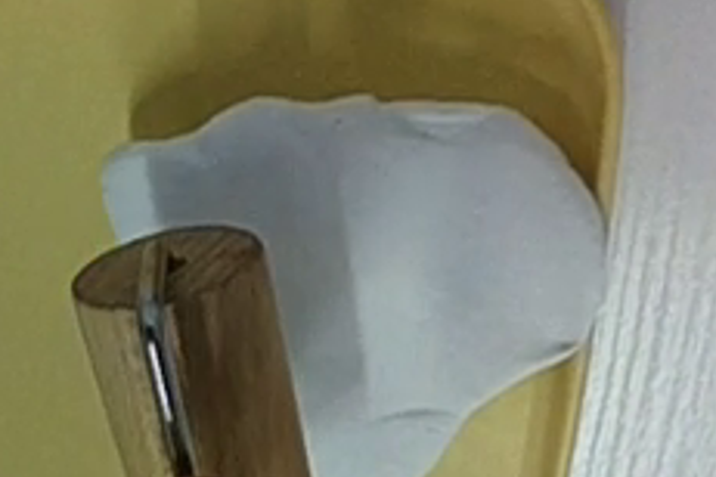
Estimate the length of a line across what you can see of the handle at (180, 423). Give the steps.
True span: about 2.7 cm
Edges: (115, 437), (297, 401)
Span in the image = sqrt((297 - 115)^2 + (437 - 401)^2) = 186 px
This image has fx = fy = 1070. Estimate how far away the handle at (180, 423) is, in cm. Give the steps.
Depth = focal length * true span / span in the image = 1070 * 2.7 / 186 = 15.5 cm
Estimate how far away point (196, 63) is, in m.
0.208
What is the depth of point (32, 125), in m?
0.227
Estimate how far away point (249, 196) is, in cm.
18.3
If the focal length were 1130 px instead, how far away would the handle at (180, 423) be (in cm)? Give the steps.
Depth = focal length * true span / span in the image = 1130 * 2.7 / 186 = 16.4 cm
